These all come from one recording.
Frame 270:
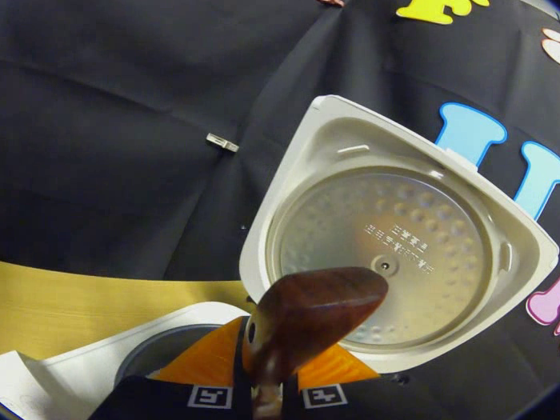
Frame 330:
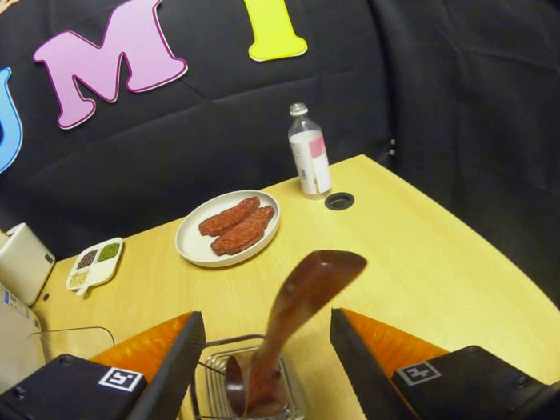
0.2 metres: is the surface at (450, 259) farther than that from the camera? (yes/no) yes
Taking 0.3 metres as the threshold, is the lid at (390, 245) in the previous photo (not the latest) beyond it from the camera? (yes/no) no
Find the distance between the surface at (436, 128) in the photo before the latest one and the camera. 0.523 metres
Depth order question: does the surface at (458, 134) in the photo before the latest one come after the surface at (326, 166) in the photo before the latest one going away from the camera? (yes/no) yes
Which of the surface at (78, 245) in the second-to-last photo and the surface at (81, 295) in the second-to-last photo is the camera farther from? the surface at (78, 245) in the second-to-last photo
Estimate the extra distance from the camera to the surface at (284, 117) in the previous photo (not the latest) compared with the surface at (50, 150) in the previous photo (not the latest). 0.293 metres
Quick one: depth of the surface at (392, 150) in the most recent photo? 0.813 metres
